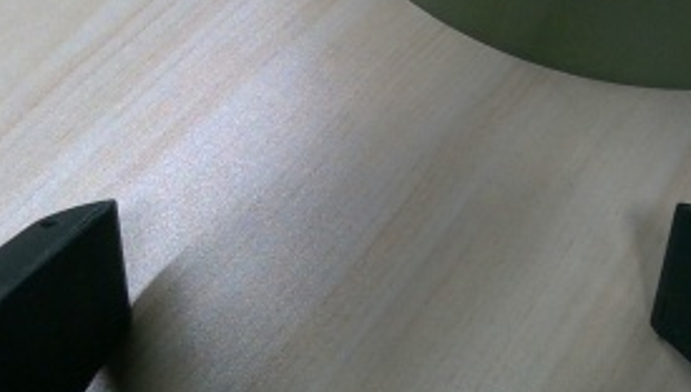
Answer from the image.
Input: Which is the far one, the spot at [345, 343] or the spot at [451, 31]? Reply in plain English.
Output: Probably the spot at [451, 31].
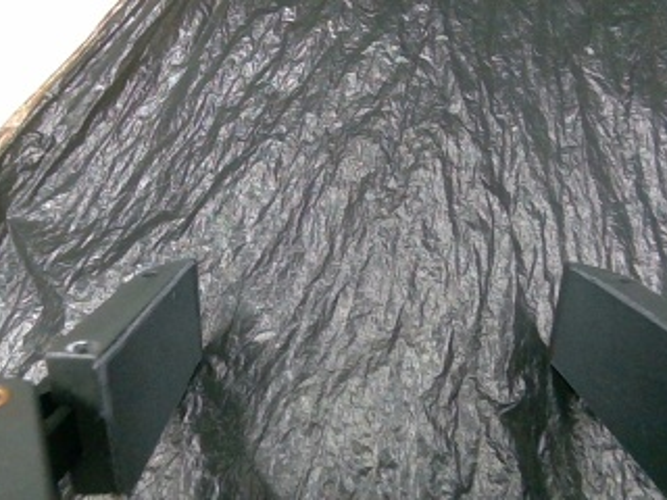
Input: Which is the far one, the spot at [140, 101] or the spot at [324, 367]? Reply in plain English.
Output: Probably the spot at [140, 101].
